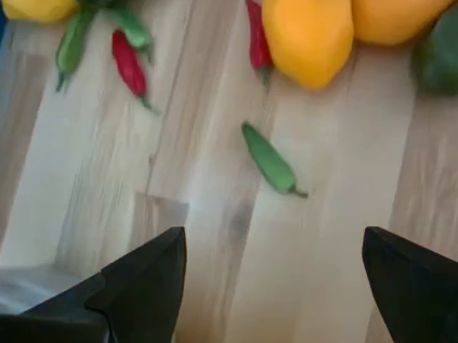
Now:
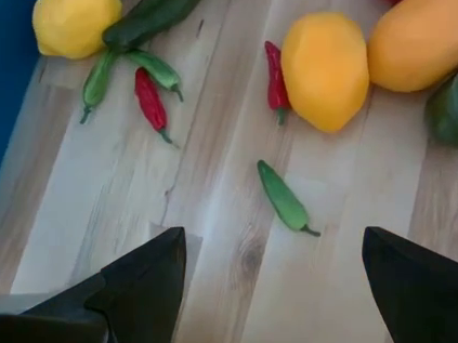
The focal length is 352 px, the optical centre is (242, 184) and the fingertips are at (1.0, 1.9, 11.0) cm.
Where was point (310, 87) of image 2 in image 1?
[292, 42]
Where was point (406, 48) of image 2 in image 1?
out of view
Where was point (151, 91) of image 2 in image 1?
[129, 55]
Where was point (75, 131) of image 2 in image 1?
[51, 100]
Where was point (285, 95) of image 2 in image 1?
[267, 52]
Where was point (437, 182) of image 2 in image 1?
[426, 136]
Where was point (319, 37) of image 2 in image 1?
out of view
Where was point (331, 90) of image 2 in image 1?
[315, 44]
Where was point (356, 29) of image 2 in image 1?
out of view
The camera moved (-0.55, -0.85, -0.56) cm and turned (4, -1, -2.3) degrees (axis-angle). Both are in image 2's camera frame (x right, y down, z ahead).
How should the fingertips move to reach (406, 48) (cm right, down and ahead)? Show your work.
Same point in image 1: out of view, so can't triangulate
Estimated depth ≈ 20.4 cm
Right of the camera ≈ 9.6 cm
Down from the camera ≈ -8.0 cm
From the fingertips = (right, down, depth) - fingertips = (9.6, -8.0, 20.4) - (1.0, 1.9, 11.0) = (8.6, -9.9, 9.4) cm
Between the fingers? no
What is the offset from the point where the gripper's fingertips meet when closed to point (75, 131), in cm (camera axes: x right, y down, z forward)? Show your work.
Same point in image 1: (51, 100)
Lens distortion: small
With the camera's turn undone = (51, 100) rotated by (-4, 1, 2.3) degrees = (65, 119)
Shift in y = 119 - 131 = -12 px
Pixels from centre = 119 - 184 = -65 px
Depth = (focal length × move down - pixels from centre × move ahead) / shift = (352 × (-0.85) - (-65) × (-0.56)) / (-12) = (-299.2 - 36.4) / (-12) = -335.6 / (-12) = 28.0 cm
Right of the camera ≈ -13.4 cm
Down from the camera ≈ -4.2 cm
From the fingertips = (right, down, depth) - fingertips = (-13.4, -4.2, 28.0) - (1.0, 1.9, 11.0) = (-14.4, -6.1, 17.0) cm
Between the fingers? no
